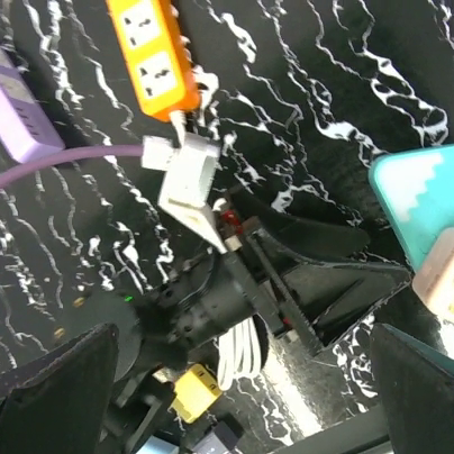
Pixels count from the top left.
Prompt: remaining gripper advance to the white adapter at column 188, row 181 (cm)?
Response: 14 cm.

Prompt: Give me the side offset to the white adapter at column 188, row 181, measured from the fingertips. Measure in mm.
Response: Left 35 mm.

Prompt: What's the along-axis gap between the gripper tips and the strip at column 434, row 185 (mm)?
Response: 181 mm.

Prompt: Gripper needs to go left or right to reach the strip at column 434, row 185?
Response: Right.

